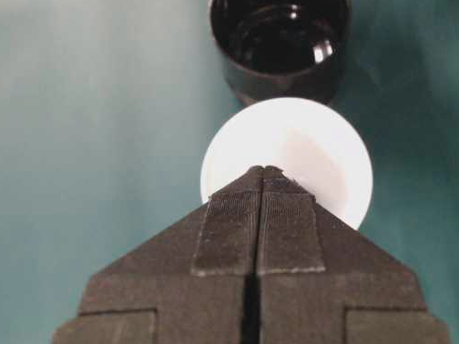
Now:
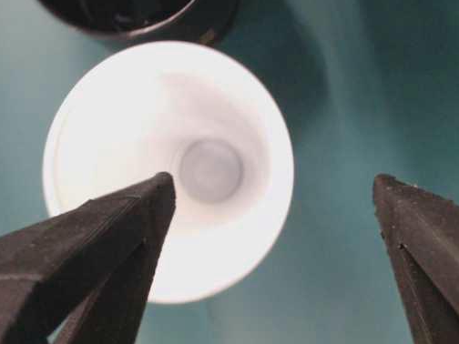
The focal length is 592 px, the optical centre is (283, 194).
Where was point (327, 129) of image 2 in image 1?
[385, 186]
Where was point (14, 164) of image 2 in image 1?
[144, 190]
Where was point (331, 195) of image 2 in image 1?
[385, 235]
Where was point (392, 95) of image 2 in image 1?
[436, 165]
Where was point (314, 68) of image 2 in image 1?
[378, 142]
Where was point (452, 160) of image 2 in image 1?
out of view
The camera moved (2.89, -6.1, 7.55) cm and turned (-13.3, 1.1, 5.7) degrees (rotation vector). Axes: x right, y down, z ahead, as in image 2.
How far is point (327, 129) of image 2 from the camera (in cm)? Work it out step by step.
Match in image 1: (385, 186)
Lens distortion: small
Without the rotation = (385, 186) rotated by (13.3, -1.1, -5.7) degrees = (368, 36)
Disparity in y = 36 − 129 = -93 px
Pixels from centre = 36 − 194 = -158 px
Depth = (focal length × move down − pixels from centre × move ahead) / disparity = (592 × (-6.1) − (-158) × 7.55) / (-93) = (-3611.2 − (-1192.9)) / (-93) = -2418.3 / (-93) = 26.0 cm
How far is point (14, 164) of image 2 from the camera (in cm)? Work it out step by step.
Match in image 1: (144, 190)
Lens distortion: small
Without the rotation = (144, 190) rotated by (13.3, -1.1, -5.7) degrees = (121, 65)
Disparity in x = 121 − 14 = 107 px
Pixels from centre = 121 − 283 = -162 px
Depth = (focal length × move right − pixels from centre × move ahead) / disparity = (592 × 2.89 − (-162) × 7.55) / 107 = (1710.88 − (-1223.1)) / 107 = 2933.98 / 107 = 27.4 cm
